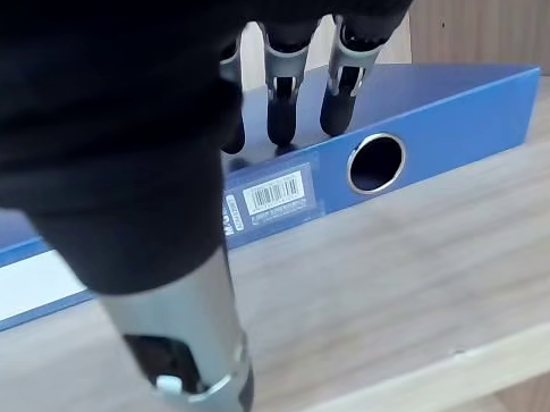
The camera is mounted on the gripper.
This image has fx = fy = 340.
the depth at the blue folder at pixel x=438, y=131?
16.3 cm
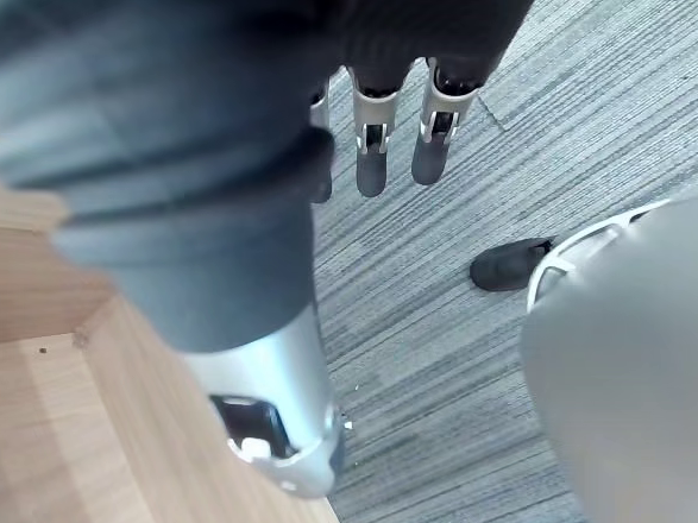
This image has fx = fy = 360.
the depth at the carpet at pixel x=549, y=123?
55.1 cm
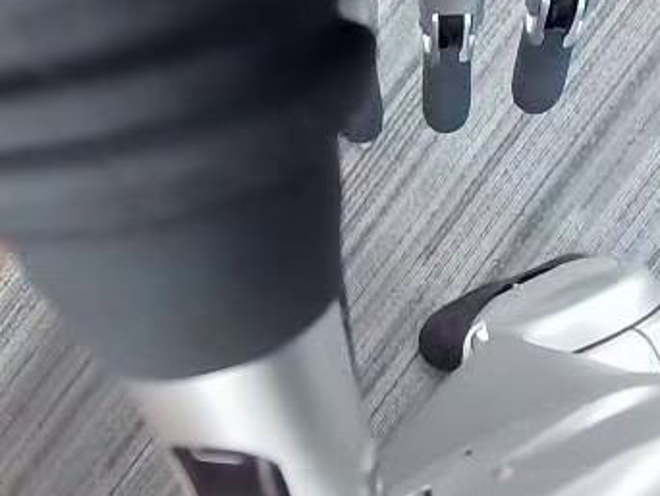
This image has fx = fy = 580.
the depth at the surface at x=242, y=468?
6.3 cm
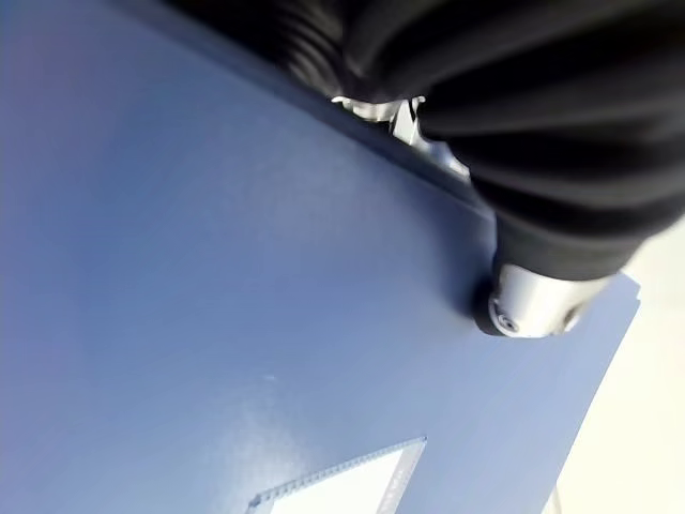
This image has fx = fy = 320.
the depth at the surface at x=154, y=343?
6.5 cm
